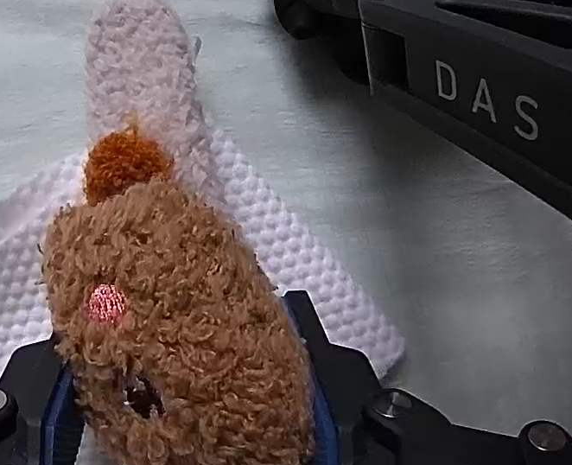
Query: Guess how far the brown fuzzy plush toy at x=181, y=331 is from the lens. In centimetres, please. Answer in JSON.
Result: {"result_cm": 7.6}
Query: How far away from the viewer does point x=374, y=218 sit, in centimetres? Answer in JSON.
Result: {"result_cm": 15.1}
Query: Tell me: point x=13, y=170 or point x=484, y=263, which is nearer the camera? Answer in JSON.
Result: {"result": "point x=13, y=170"}
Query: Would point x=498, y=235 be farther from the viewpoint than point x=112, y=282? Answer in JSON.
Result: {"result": true}
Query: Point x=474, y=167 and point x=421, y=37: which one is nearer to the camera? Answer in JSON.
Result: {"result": "point x=421, y=37"}
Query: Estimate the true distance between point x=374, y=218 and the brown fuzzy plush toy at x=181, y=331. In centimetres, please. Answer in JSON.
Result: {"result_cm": 8.7}
